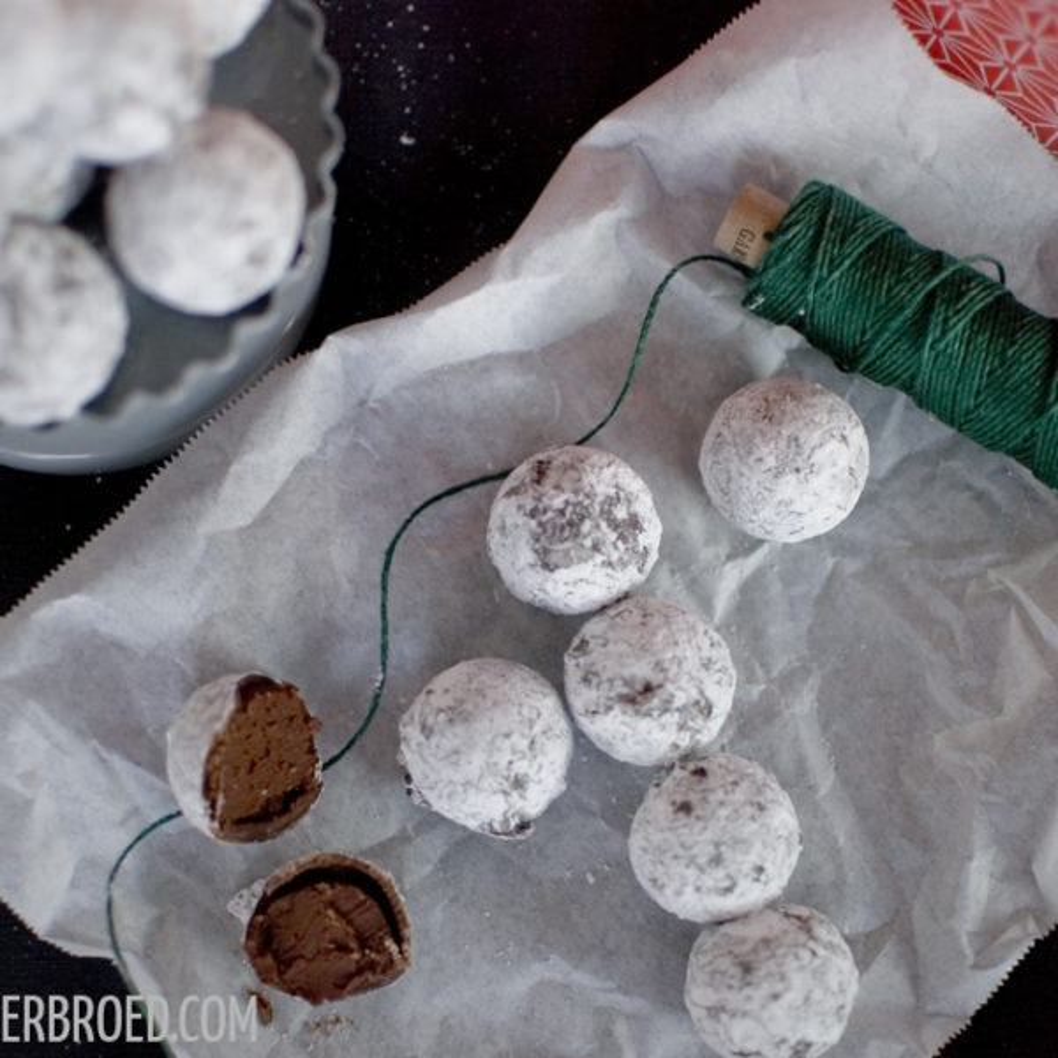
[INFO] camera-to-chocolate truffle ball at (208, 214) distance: 247 mm
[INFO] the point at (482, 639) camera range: 319 mm
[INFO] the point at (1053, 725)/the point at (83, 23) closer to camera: the point at (83, 23)
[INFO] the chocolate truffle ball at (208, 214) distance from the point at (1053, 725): 167 mm
